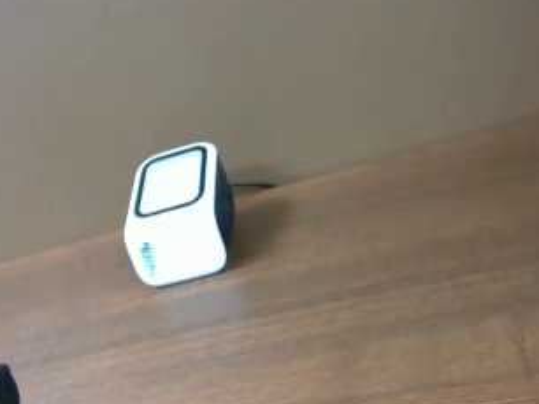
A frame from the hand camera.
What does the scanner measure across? 10.2 centimeters
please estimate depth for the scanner 50.4 centimeters
